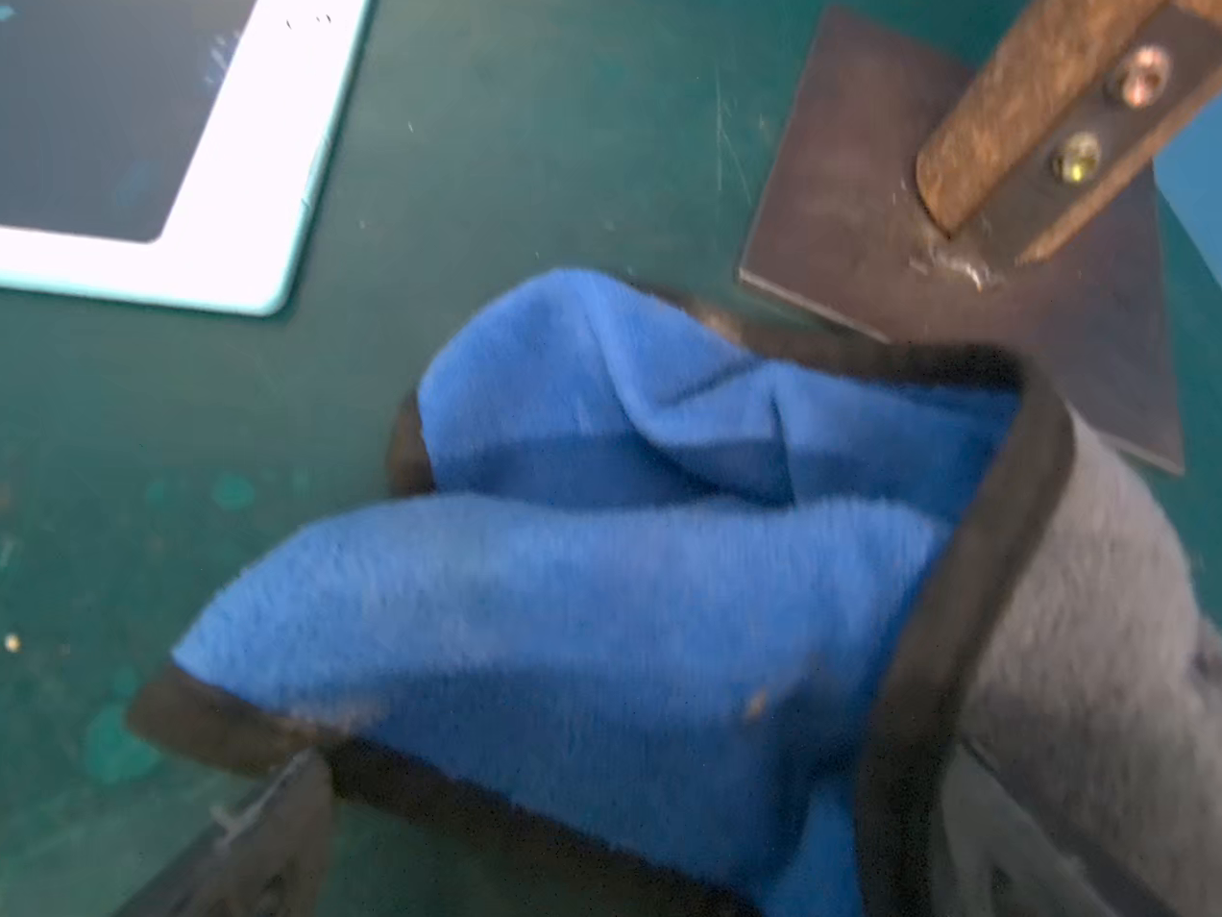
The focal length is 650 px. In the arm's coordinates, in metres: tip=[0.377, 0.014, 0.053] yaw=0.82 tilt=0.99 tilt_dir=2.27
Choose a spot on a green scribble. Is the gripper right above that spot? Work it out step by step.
Green scribble: at (235, 493)
Spot straight below the gripper: (587, 799)
Error right in the image ≈ -0.081 m
Error up in the image ≈ 0.053 m
Image right, in the arm's axes = (cos(yaw), sin(yaw)) = (cos(0.82), sin(0.82)) = (0.682, 0.731)
Image up, in the arm's axes = (-sin(yaw), cos(yaw)) = (-0.731, 0.682)
Move = error right · image right + error up · image up = -0.081 · (0.682, 0.731) + 0.053 · (-0.731, 0.682) = (-0.094, -0.023) m
Goal = tip + move = (0.377, 0.014) + (-0.094, -0.023) = (0.283, -0.009) m
Length of the move = √((-0.094)² + (-0.023)²) = 0.097 m
Lined up (within 0.02 m)? 0.097 ≥ 0.02, so no
